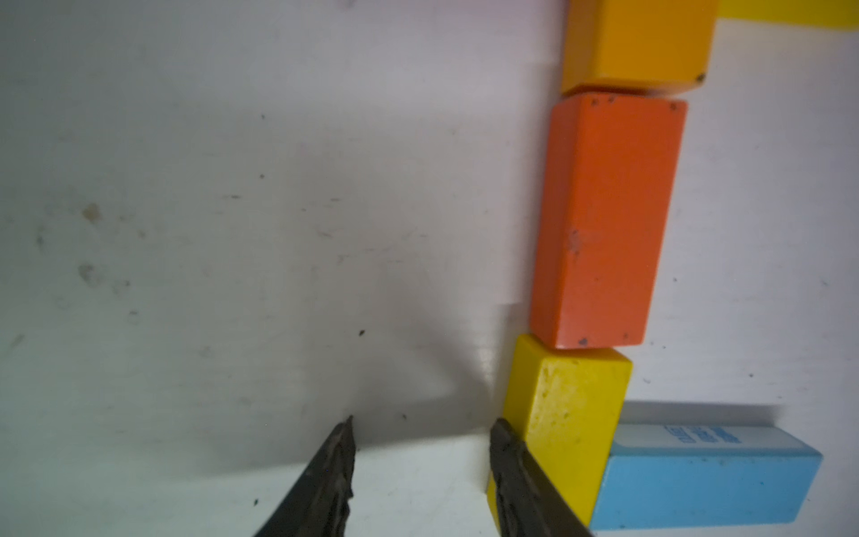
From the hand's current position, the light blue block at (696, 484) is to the right.
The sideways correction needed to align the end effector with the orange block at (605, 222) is 4.5 centimetres to the right.
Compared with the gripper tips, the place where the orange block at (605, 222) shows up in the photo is higher.
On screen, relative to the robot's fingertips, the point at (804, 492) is lower.
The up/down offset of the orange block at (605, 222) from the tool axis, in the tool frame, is 6.3 centimetres up.
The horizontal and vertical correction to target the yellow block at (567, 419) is 4.1 centimetres to the right and 1.2 centimetres up.
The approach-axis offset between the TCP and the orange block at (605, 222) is 1.0 centimetres.
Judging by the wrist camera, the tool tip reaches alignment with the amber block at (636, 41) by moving up.
